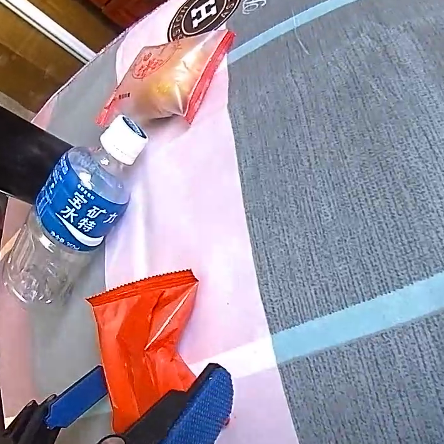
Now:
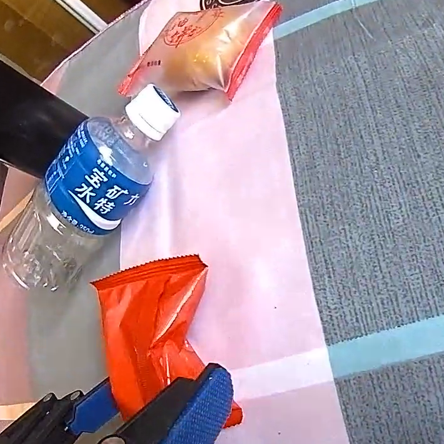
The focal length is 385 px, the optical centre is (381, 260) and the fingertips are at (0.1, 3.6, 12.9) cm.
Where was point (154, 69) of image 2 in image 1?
[125, 100]
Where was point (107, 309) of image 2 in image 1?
[104, 323]
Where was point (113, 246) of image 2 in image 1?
[98, 261]
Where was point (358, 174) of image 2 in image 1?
[294, 179]
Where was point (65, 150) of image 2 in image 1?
[51, 178]
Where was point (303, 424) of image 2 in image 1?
[254, 408]
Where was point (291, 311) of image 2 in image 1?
[240, 305]
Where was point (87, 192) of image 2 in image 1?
[70, 213]
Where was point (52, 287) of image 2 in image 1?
[46, 299]
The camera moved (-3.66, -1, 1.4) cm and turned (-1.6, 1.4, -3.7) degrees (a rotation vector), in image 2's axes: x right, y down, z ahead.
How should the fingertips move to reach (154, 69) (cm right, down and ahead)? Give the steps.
Match in image 1: (125, 100)
Lens distortion: too large to triangulate
Estimated depth ≈ 19.8 cm
Right of the camera ≈ -15.0 cm
Down from the camera ≈ -12.6 cm
From the fingertips = (right, down, depth) - fingertips = (-15.0, -12.6, 19.8) - (0.1, 3.6, 12.9) = (-15.1, -16.2, 6.9) cm
Is that point where the fingertips would close? no
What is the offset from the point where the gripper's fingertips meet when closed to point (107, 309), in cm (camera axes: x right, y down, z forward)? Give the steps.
Match in image 1: (104, 323)
Lens distortion: too large to triangulate
Estimated depth ≈ 16.1 cm
Right of the camera ≈ -14.1 cm
Down from the camera ≈ 2.6 cm
From the fingertips = (right, down, depth) - fingertips = (-14.1, 2.6, 16.1) - (0.1, 3.6, 12.9) = (-14.2, -1.0, 3.2) cm
Is that point where the fingertips would close? no
